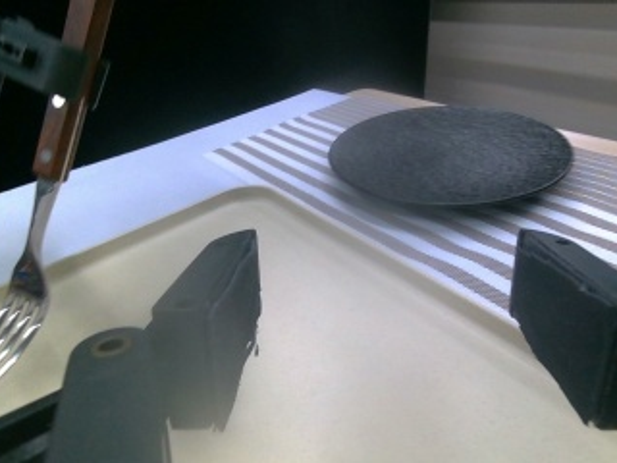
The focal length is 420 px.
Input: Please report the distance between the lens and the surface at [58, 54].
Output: 182 millimetres
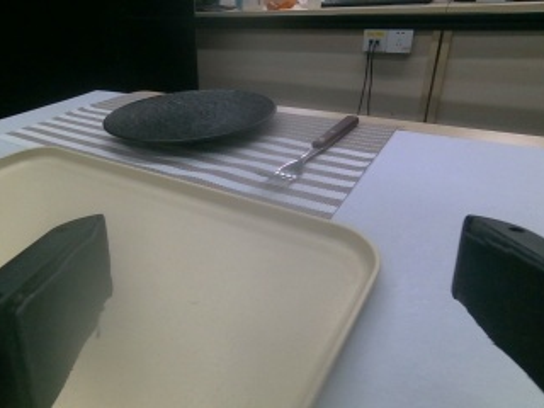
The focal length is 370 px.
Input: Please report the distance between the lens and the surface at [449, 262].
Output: 229 millimetres
